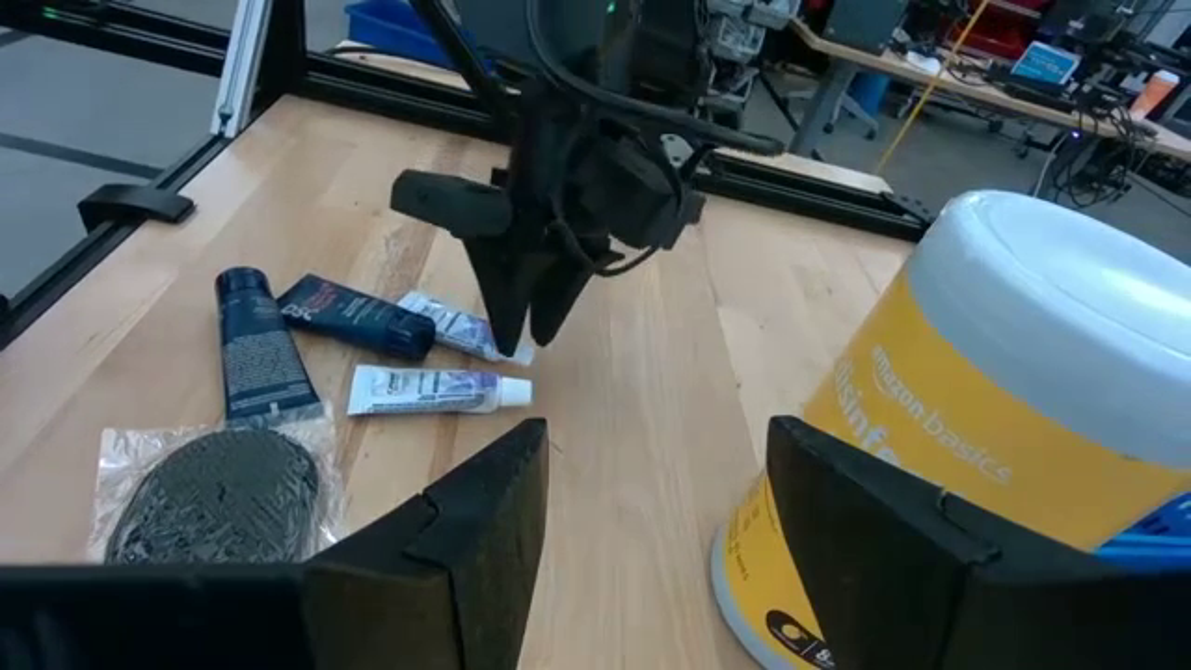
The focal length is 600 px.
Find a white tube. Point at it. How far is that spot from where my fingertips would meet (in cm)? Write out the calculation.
Where the fingertips would meet: at (657, 439), depth: about 10.9 cm
White tube: at (391, 391), depth: about 33.7 cm
Forward = object depth - fingertip depth = 33.7 - 10.9 = 22.8 cm
Right of the fingertips: about -12.7 cm
Down from the fingertips: about 1.2 cm
Distance = sqrt(forward^2 + right^2 + down^2) = sqrt(22.8^2 + (-12.7)^2 + 1.2^2) = 26.1 cm
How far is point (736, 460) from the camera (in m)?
0.380
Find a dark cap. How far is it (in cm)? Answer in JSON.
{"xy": [242, 278], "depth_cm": 35.0}
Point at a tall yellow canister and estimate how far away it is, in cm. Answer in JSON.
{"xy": [1007, 384], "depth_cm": 17.0}
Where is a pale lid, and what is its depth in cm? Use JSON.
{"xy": [514, 388], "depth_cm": 35.4}
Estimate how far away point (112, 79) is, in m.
2.099
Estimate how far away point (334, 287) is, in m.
0.380
